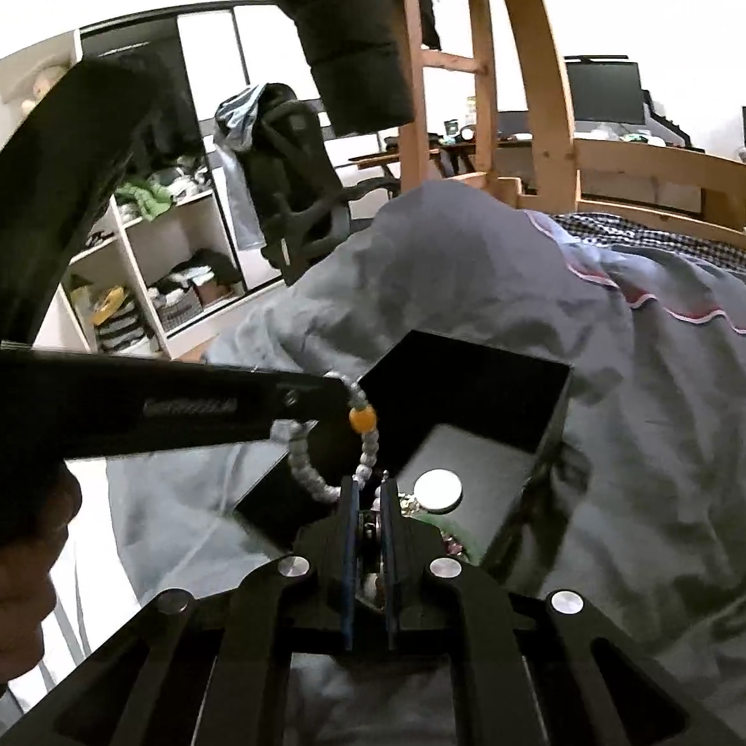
How broad is the white disc at (436, 489)?

Approx. 3.0 centimetres

please estimate depth for the grey quilt at (675, 452)

Approx. 19.4 centimetres

Find the distance between the black box at (478, 412) and the camera.

Approx. 26.5 centimetres

i need the depth for the white disc at (436, 489)

Approx. 23.8 centimetres

